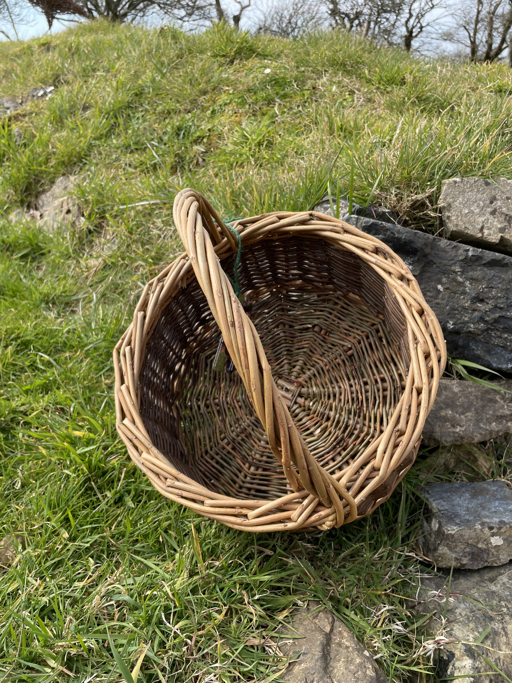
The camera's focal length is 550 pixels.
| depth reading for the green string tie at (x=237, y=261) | 28.4 inches |
